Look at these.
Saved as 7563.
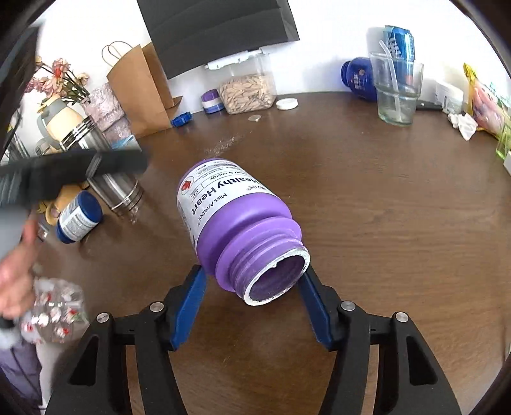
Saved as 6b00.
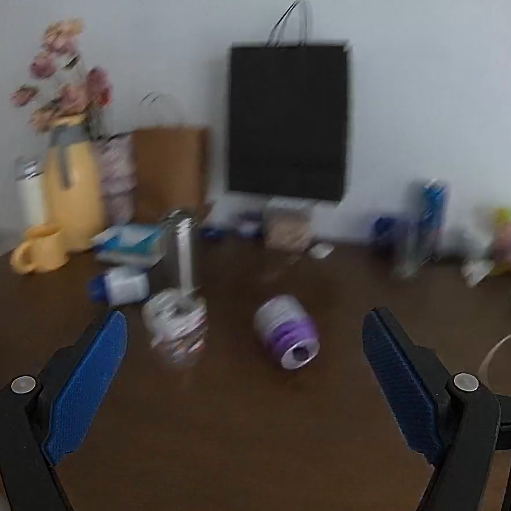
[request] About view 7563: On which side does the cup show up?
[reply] right
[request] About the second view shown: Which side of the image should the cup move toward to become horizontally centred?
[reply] right
